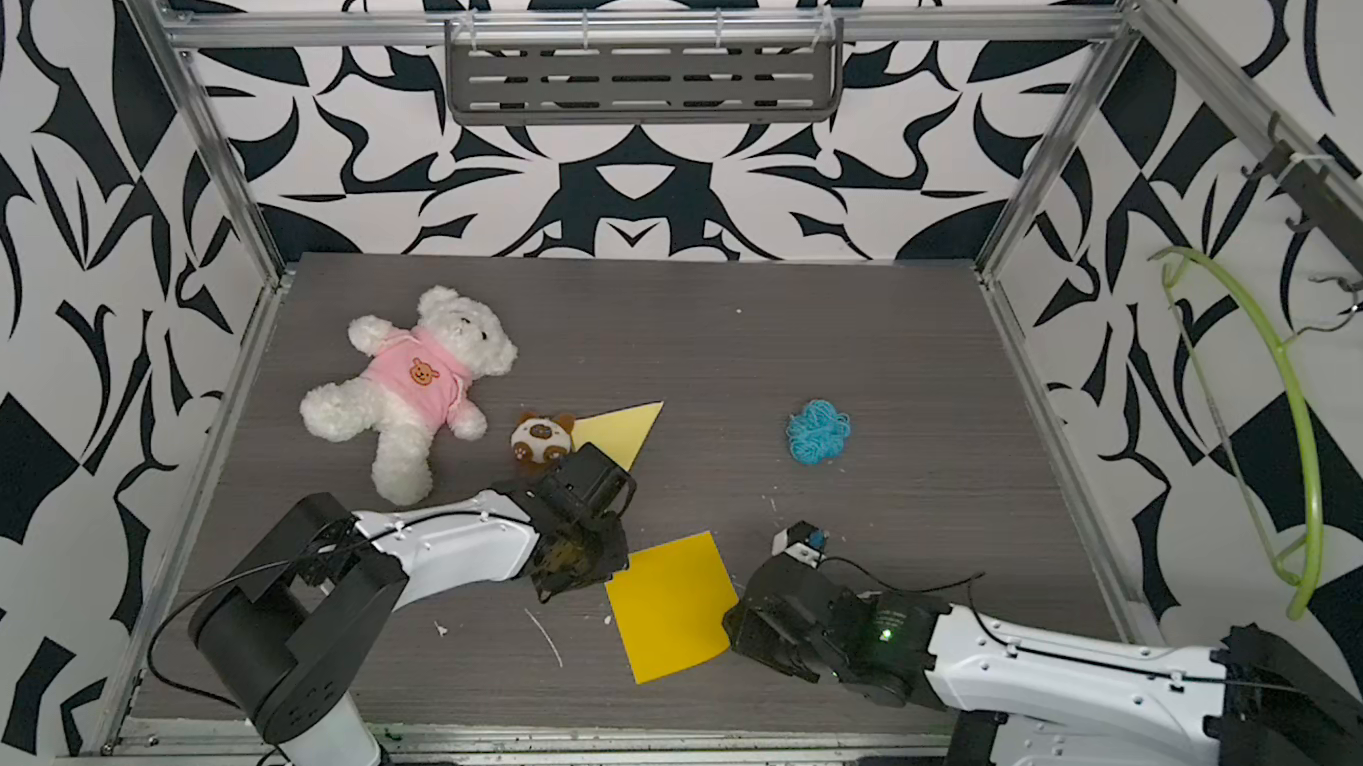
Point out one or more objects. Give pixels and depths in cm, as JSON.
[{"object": "turquoise yarn ball", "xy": [816, 434], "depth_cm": 99.9}]
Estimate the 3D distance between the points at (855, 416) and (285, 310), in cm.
87.8
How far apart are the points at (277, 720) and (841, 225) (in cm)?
105.3
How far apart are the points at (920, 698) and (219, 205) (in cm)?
108.4
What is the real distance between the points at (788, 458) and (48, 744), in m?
0.870
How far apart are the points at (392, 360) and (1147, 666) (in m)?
0.820
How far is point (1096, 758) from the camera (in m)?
0.566
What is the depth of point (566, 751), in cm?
79.5
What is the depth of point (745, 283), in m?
1.249
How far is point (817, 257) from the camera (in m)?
1.276
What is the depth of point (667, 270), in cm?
124.8
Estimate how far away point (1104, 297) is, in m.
1.011
